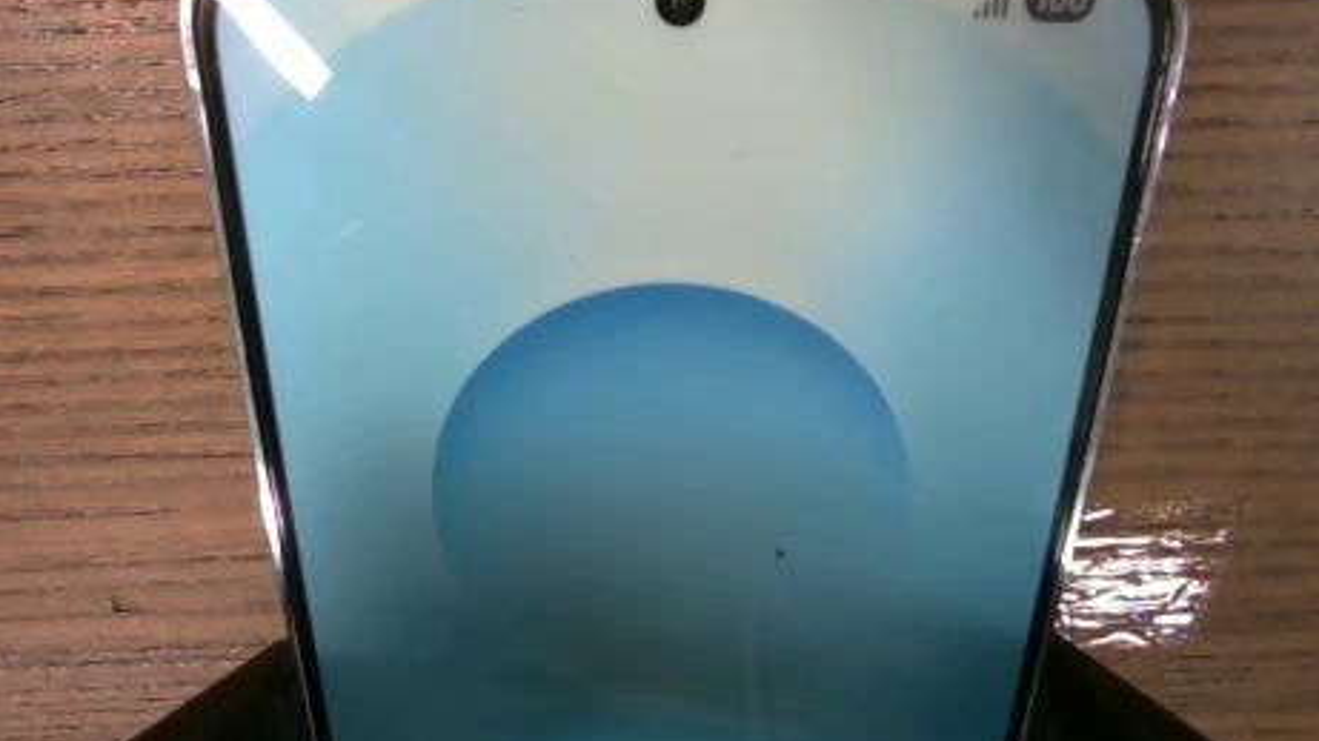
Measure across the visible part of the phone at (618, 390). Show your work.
Real span: about 7.0 cm
Endpoints: (247, 390), (1100, 390)
Span in the image = 1100 - 247 = 853 px
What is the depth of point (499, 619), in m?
0.084
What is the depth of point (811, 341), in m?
0.074
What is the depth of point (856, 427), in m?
0.076
